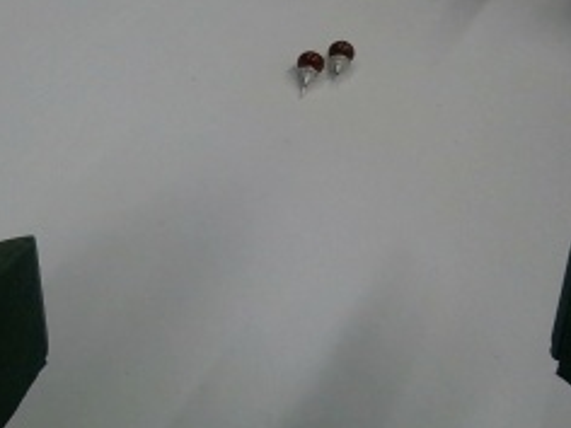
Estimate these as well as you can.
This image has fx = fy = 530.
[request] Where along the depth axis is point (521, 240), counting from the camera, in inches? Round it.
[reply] 8
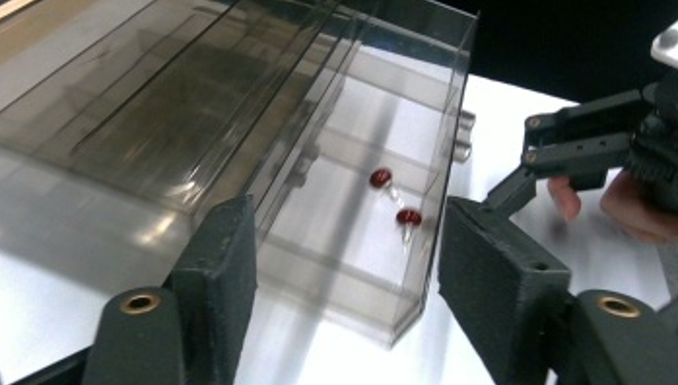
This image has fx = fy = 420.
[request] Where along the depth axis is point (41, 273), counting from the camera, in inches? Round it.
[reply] 8
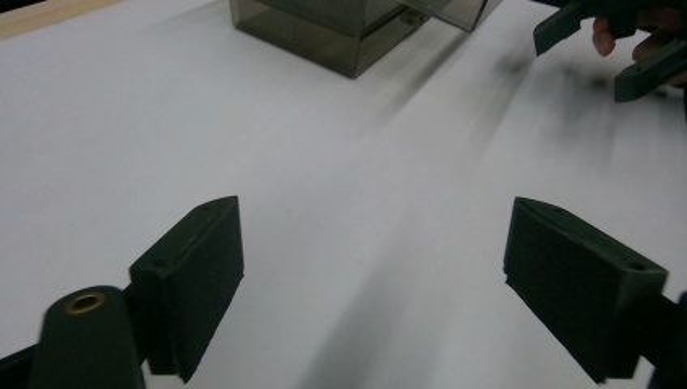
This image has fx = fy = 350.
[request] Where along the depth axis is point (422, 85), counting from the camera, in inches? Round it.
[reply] 12
